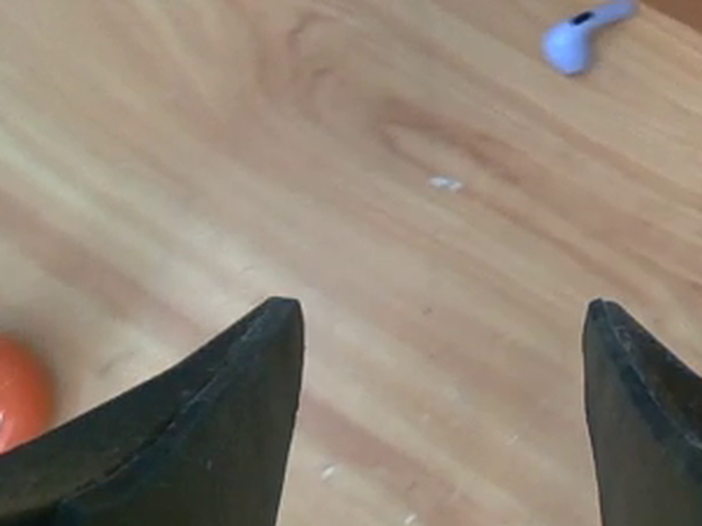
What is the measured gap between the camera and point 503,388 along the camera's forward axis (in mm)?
281

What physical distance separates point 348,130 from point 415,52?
0.034 metres

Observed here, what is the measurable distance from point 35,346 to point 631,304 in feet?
0.628

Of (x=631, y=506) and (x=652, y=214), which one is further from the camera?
(x=652, y=214)

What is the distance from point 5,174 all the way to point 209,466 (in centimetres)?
23.9

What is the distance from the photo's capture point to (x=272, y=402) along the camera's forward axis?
0.433ft

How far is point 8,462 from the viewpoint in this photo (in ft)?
0.291

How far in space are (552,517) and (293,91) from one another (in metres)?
0.159

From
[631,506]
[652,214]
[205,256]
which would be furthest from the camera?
[205,256]

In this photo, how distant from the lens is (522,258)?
28.2 centimetres

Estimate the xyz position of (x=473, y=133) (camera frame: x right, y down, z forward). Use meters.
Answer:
(0.040, -0.042, 0.287)

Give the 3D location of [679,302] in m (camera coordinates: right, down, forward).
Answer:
(0.103, 0.013, 0.273)

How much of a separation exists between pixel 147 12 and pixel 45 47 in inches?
1.43

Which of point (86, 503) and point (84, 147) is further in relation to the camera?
point (84, 147)

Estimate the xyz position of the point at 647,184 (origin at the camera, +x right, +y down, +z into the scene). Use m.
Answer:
(0.094, -0.025, 0.277)

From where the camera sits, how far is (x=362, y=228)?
0.958 ft

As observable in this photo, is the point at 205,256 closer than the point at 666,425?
No

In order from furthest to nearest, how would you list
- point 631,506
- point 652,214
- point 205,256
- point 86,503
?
point 205,256 > point 652,214 > point 631,506 > point 86,503

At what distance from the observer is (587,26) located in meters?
0.270

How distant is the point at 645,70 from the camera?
0.279 meters

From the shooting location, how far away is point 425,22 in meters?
0.292

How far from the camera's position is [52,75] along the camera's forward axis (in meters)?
0.314

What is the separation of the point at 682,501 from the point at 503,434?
20.6cm
